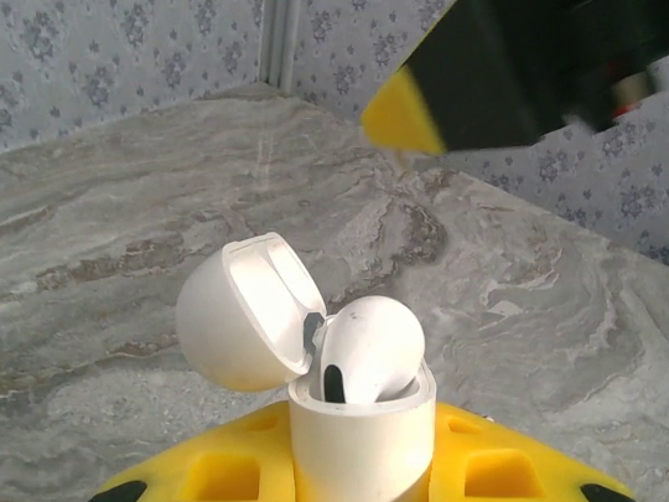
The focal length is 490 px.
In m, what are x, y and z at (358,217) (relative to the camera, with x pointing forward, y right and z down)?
(0.530, 0.027, -0.036)

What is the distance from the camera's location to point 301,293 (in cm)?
7.8

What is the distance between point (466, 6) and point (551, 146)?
556 millimetres

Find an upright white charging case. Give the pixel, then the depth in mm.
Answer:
(361,450), 61 mm

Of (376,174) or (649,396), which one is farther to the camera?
(376,174)

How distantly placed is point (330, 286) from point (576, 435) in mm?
227

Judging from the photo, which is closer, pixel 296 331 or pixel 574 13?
pixel 296 331

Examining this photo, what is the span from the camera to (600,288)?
50.4 centimetres

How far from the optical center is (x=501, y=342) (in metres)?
0.414

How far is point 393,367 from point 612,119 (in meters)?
0.140

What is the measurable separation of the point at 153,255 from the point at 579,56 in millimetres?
369

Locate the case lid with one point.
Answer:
[247, 311]

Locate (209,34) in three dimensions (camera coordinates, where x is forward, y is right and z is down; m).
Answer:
(0.700, -0.178, -0.310)

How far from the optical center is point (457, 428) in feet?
0.253

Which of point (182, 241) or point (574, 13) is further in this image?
point (182, 241)

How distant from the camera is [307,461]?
0.064 m

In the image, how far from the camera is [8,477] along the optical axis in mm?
269

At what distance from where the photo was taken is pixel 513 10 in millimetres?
158

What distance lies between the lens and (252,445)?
0.071 meters
